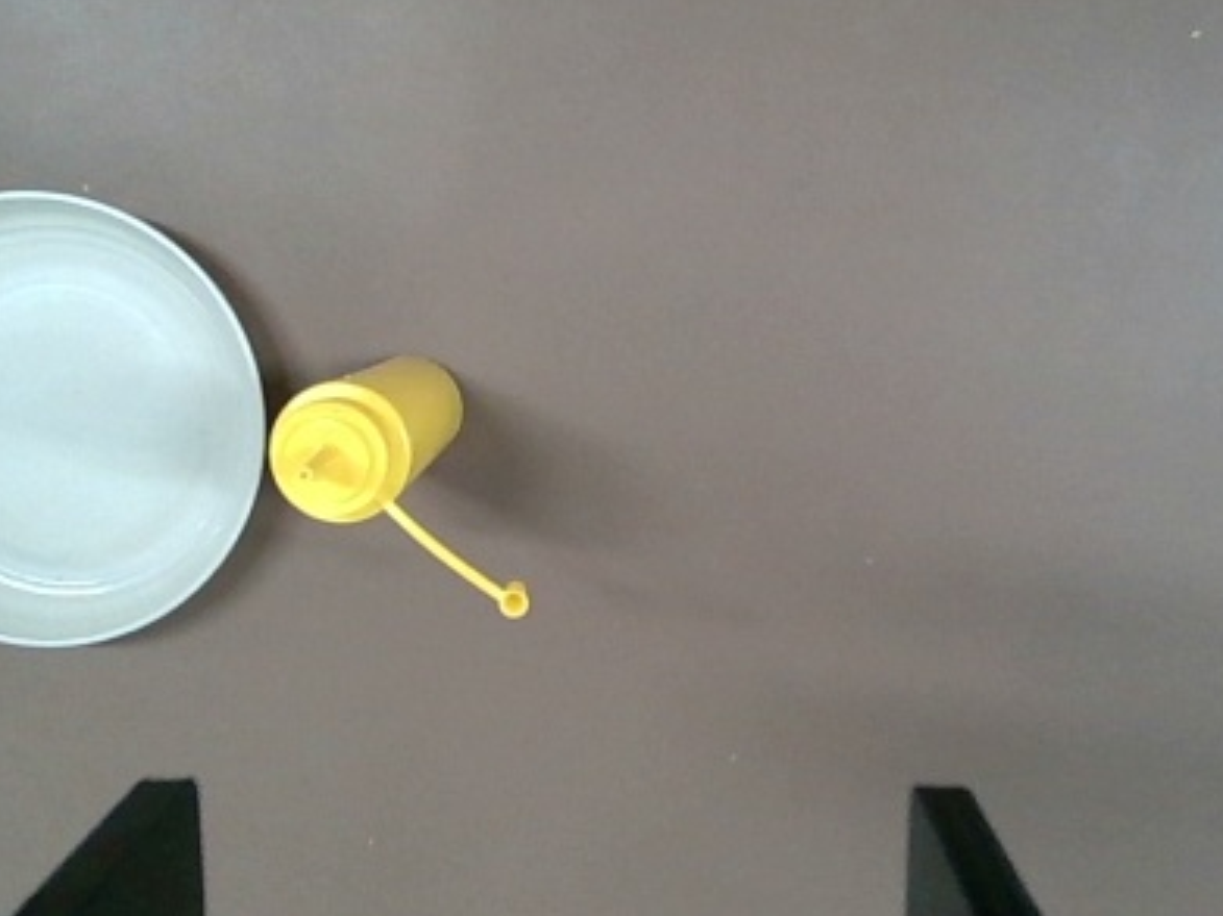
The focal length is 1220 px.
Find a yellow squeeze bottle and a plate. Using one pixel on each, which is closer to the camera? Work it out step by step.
Yellow squeeze bottle: at (358, 439), depth ≈ 39.6 cm
Plate: at (29, 392), depth ≈ 53.3 cm
Compare the depths: 39.6 < 53.3
Closer: yellow squeeze bottle
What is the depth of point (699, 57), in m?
0.52
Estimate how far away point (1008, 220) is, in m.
0.53
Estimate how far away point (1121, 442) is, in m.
0.54
